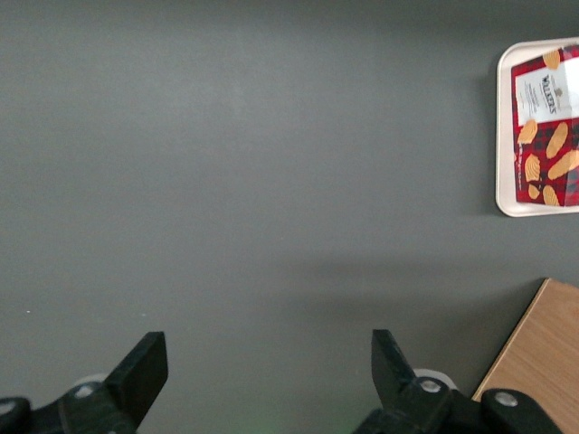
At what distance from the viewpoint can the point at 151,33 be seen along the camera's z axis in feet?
1.755

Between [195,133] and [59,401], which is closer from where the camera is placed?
[59,401]

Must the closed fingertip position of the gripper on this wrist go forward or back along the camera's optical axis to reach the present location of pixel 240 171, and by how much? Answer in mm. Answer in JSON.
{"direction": "forward", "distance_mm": 405}

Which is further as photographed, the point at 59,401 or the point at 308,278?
the point at 308,278

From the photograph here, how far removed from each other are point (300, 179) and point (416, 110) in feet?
0.696

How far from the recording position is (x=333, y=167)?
22.31 inches

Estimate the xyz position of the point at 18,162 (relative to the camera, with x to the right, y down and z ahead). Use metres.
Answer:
(-0.445, -0.097, 0.568)

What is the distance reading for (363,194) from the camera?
1.881ft

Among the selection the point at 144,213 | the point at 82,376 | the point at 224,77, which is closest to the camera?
the point at 224,77

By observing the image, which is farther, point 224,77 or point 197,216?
point 197,216

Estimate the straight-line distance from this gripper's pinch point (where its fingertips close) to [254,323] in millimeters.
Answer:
467

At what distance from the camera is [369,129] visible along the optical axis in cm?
55.7

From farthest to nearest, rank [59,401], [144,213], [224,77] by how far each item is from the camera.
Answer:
[144,213]
[224,77]
[59,401]

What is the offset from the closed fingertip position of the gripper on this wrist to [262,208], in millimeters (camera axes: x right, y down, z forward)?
(-36, -74, 414)

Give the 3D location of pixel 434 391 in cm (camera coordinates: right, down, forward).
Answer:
(4.1, 4.9, 10.1)

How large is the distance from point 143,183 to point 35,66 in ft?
0.788

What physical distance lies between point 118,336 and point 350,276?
0.420 metres

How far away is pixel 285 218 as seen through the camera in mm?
580

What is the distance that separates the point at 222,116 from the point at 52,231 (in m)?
0.346

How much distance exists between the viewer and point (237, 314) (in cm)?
60.8

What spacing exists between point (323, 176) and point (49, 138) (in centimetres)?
44.6

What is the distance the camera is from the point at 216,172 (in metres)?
0.569

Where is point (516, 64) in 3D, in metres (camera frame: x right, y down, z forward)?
(0.345, -0.242, 0.536)

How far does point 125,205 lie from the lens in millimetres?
578

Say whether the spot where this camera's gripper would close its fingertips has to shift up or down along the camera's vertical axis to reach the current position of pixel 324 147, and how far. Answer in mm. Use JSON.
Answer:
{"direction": "up", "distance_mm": 171}

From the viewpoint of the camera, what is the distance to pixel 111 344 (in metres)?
0.619

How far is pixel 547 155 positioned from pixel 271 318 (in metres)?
0.490
